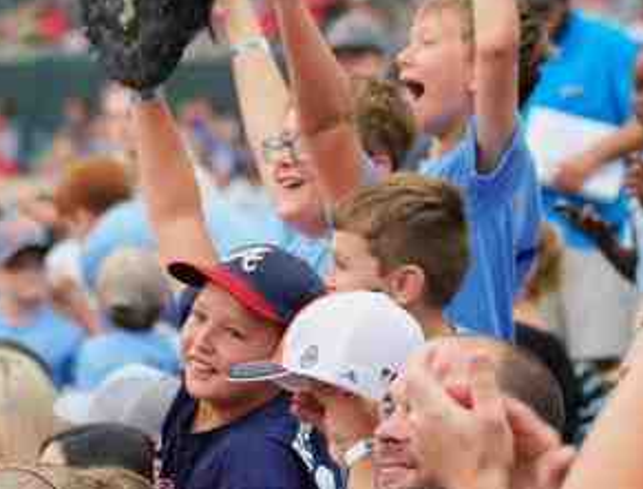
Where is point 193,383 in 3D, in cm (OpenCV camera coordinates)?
(-23, 25, 449)

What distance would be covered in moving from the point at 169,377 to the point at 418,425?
3028 mm

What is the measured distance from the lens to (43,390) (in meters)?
5.76

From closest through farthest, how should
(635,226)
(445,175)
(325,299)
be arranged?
1. (325,299)
2. (445,175)
3. (635,226)

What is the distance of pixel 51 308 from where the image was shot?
8.02 metres

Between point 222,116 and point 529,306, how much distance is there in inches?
488

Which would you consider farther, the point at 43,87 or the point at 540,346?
the point at 43,87

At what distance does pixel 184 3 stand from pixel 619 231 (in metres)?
3.04

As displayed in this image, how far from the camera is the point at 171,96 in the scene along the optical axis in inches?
790

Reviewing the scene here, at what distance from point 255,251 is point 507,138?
0.74 m

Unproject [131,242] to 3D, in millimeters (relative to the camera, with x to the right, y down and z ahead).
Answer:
(-602, -7, 7872)

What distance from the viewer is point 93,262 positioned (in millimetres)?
8012

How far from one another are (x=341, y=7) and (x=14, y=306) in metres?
9.79

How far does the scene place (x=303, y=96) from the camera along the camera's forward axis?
519 centimetres

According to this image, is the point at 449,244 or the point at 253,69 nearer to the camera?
the point at 449,244

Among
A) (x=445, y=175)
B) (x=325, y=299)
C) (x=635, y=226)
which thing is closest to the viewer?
(x=325, y=299)

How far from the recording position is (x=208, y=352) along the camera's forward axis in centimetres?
450

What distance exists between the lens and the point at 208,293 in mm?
4612

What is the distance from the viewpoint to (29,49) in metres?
23.9

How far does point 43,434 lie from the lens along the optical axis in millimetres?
5687

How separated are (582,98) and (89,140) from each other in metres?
12.7

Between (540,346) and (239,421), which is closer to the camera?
(239,421)

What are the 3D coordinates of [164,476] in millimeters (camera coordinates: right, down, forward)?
(-290, 430, 4593)
